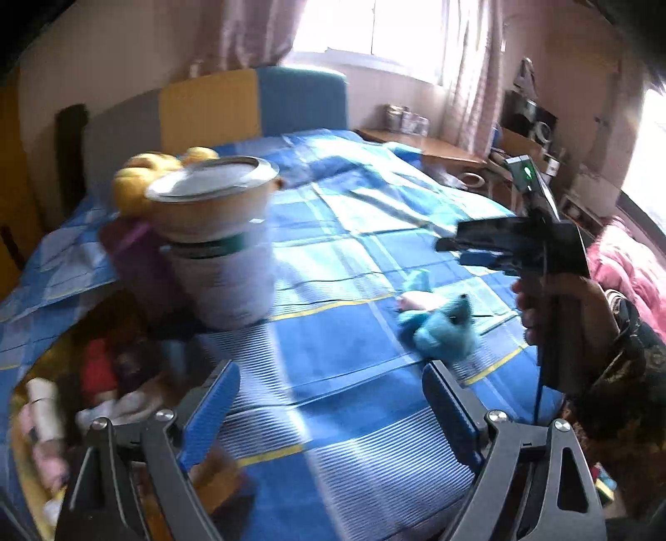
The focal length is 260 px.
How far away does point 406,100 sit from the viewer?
118.0 cm

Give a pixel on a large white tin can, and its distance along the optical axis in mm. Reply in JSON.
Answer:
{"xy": [217, 249], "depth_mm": 205}

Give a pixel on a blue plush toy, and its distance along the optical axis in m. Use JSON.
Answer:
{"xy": [436, 333], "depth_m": 0.241}

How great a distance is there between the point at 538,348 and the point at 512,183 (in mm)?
2048

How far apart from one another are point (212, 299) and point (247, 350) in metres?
0.066

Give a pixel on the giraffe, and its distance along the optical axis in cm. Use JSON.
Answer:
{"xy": [137, 183], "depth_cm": 19.6}

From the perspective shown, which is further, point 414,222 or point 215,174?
point 414,222

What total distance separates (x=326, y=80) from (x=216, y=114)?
46.0cm

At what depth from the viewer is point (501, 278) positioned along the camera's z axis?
0.389 metres

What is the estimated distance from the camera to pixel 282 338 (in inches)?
10.91

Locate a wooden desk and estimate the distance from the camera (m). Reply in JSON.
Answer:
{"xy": [436, 150], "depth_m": 1.016}

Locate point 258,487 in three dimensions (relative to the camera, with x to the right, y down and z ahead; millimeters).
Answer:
(-59, 163, 160)

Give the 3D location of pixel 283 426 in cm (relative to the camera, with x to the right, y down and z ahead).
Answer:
(-4.2, 12.1, 20.2)

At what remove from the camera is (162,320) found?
270 millimetres

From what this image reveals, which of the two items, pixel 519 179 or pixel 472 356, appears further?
pixel 472 356

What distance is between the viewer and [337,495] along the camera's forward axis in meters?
0.159

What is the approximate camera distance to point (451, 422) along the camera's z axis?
78 millimetres

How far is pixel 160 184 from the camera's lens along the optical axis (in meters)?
0.194

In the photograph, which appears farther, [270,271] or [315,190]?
[315,190]

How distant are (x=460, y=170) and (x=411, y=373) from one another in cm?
116.4

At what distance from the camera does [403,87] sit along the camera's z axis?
44.14 inches
